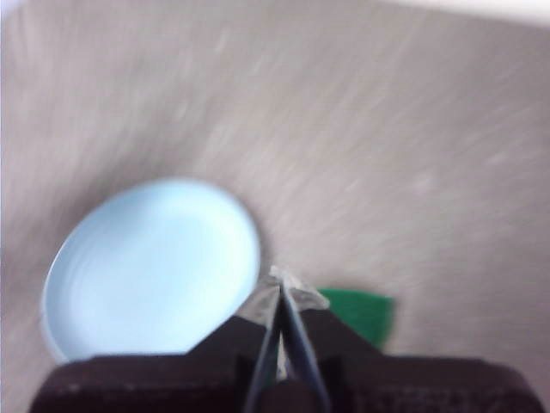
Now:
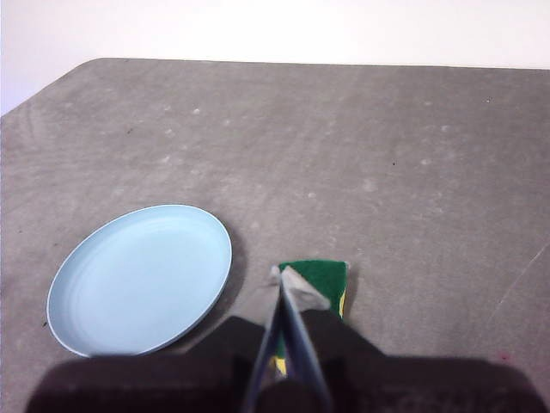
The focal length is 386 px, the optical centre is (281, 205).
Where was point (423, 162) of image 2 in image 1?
[494, 157]
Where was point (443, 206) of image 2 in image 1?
[513, 224]
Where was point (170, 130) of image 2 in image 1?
[187, 70]
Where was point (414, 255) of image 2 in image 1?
[473, 287]
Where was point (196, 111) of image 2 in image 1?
[218, 46]
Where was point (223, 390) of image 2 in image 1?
on the gripper
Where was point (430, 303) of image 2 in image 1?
[486, 354]
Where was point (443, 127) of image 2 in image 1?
[523, 111]
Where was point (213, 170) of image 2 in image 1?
[237, 135]
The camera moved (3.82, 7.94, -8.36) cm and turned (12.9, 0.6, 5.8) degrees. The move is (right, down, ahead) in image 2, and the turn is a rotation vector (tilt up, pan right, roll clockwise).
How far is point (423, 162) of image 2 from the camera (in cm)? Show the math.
Same point in image 1: (494, 157)
Lens distortion: small
Without the rotation = (494, 157) rotated by (-12.9, -0.6, -5.8) degrees = (485, 223)
Shift in x = 485 − 423 = 62 px
Pixels from centre = 485 − 281 = 204 px
Depth = (focal length × move right − pixels from centre × move ahead) ÷ shift = (386 × 3.82 − 204 × (-8.36)) ÷ 62 = (1474.52 − (-1705.44)) ÷ 62 = 3179.96 ÷ 62 = 51.3 cm
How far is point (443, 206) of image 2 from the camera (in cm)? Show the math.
Same point in image 1: (513, 224)
Lens distortion: small
Without the rotation = (513, 224) rotated by (-12.9, -0.6, -5.8) degrees = (520, 289)
Shift in y = 289 − 206 = 83 px
Pixels from centre = 289 − 205 = 84 px
Depth = (focal length × move down − pixels from centre × move ahead) ÷ shift = (386 × 7.94 − 84 × (-8.36)) ÷ 83 = (3064.84 − (-702.24)) ÷ 83 = 3767.08 ÷ 83 = 45.4 cm
